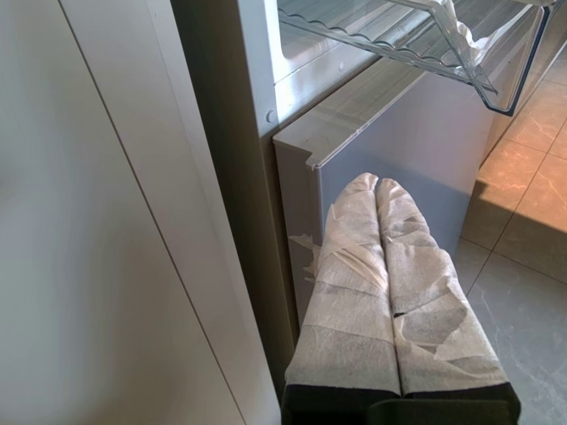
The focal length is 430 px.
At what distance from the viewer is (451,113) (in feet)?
1.896

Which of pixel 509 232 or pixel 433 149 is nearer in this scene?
pixel 433 149

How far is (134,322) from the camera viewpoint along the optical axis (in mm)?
351

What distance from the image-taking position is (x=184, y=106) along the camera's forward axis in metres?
0.312

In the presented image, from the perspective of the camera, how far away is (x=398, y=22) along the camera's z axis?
361mm

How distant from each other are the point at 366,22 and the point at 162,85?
179mm

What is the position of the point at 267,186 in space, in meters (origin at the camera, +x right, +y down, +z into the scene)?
(-0.013, -0.023, 0.389)

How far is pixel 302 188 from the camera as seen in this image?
37.3 cm

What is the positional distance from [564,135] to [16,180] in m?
1.829

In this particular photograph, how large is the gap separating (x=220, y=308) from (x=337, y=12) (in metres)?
0.301

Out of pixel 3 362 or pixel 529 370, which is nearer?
pixel 3 362

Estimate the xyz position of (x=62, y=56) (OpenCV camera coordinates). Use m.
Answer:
(-0.110, -0.078, 0.232)

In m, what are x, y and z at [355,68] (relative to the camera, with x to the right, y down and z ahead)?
(0.072, -0.144, 0.425)

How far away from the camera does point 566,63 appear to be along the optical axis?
6.285ft

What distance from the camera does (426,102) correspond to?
1.546 feet

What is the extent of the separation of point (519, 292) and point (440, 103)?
0.835 meters

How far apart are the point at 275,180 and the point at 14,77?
0.710 ft

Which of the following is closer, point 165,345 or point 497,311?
point 165,345

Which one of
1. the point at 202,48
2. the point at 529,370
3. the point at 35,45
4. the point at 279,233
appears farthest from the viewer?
the point at 529,370

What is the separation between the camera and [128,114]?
10.83 inches

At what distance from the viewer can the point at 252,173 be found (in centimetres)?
38.5

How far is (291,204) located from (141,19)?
19.6 cm

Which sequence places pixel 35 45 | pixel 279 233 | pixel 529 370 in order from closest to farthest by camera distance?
1. pixel 35 45
2. pixel 279 233
3. pixel 529 370
